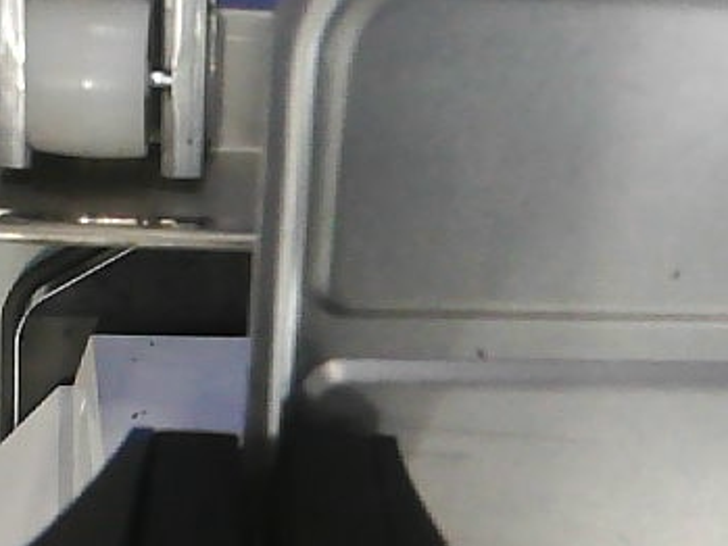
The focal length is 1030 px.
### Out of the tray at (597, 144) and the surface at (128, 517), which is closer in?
The surface at (128, 517)

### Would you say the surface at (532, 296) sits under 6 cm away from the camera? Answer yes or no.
No

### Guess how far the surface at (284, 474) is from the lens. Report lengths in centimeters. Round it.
Roughly 11 cm

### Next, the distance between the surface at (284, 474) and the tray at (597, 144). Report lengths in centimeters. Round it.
Roughly 5 cm

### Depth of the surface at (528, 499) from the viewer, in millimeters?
Roughly 149 mm

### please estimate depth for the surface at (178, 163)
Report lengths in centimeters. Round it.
Roughly 21 cm

